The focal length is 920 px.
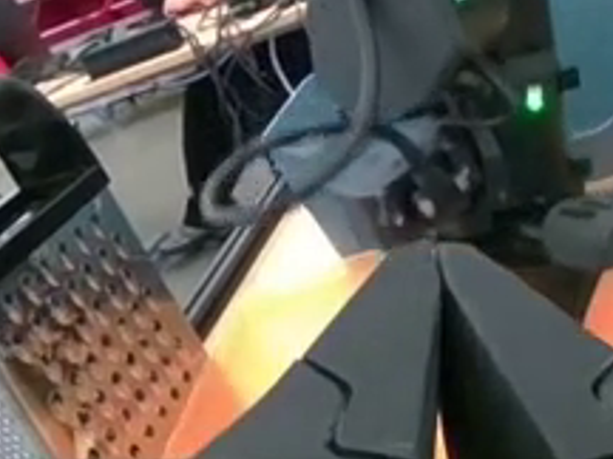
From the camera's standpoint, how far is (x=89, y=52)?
256.1cm

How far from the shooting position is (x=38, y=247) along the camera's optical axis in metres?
0.409

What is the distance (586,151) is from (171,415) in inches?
10.46

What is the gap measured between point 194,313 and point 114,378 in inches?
10.29

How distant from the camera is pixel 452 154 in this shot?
1.217 feet

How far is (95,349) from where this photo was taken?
426 millimetres

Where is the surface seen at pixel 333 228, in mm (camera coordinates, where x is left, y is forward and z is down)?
(-18, 585, -2)

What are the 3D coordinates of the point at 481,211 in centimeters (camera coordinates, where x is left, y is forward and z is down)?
(-7.4, 38.5, -0.8)

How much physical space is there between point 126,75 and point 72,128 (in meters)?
1.992

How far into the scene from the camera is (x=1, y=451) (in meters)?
0.402

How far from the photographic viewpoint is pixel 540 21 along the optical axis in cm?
39.1

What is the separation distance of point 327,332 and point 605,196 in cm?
30.4

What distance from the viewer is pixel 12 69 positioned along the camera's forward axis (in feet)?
9.896

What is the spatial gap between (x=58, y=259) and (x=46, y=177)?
0.157 ft

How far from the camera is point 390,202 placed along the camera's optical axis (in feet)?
1.237

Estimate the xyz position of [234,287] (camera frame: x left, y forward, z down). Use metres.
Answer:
(0.055, 0.730, 0.044)

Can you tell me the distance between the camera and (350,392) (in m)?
0.071
